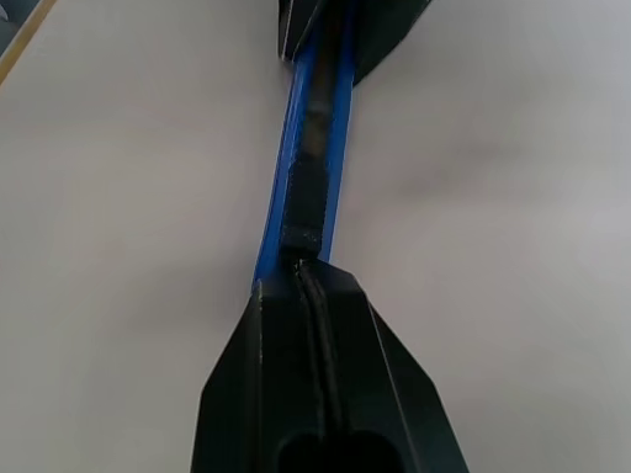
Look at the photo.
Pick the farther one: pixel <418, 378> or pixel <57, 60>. Pixel <57, 60>.
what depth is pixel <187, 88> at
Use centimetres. 11.9 cm.
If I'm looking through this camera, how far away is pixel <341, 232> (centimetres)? 11.7 cm.
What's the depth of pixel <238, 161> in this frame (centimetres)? 11.6 cm.
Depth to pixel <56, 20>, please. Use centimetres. 11.7 cm.
